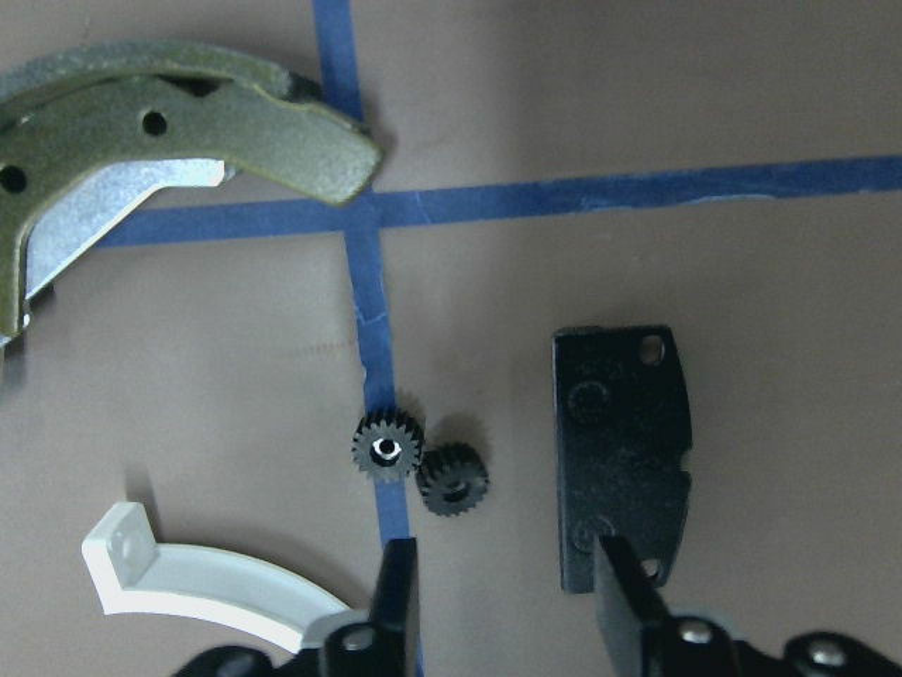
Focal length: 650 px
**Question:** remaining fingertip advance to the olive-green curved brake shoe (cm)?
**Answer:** 1.7cm.

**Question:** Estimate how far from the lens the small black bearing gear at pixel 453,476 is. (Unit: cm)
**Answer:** 20.2cm.

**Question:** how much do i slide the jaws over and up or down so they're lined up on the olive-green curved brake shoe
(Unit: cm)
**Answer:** Left 10.1cm; up 11.1cm.

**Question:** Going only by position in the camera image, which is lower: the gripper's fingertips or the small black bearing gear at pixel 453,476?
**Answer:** The gripper's fingertips.

